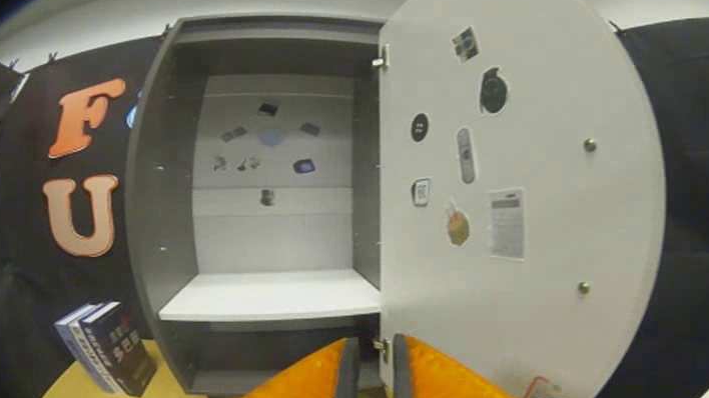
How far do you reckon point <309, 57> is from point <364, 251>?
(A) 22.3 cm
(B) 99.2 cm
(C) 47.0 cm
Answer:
C
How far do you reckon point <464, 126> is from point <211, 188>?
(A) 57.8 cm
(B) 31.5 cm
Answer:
A
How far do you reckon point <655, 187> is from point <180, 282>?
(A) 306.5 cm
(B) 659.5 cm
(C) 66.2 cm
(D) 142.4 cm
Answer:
C
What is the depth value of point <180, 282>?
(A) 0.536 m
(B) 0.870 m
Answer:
A
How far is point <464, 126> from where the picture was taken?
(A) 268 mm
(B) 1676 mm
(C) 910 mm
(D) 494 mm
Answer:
A
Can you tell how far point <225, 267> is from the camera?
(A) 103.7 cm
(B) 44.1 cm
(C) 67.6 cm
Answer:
C
